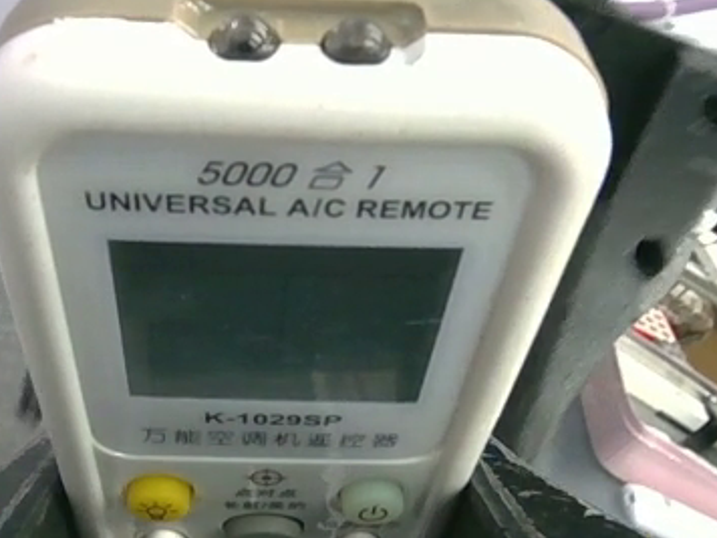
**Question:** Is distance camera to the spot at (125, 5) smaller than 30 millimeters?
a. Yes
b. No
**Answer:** b

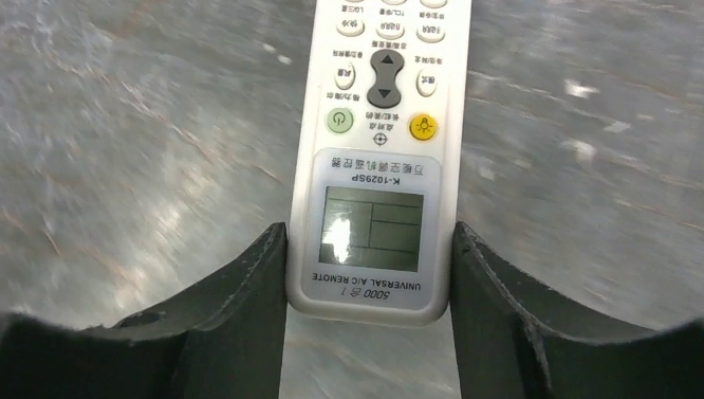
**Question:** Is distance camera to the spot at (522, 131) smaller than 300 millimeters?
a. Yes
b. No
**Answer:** a

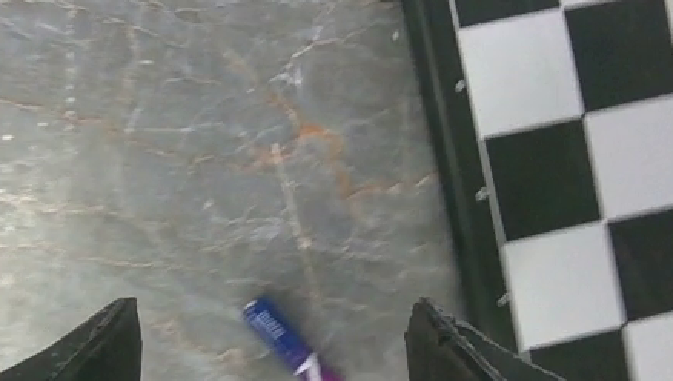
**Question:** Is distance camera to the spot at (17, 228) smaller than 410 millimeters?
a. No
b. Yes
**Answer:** b

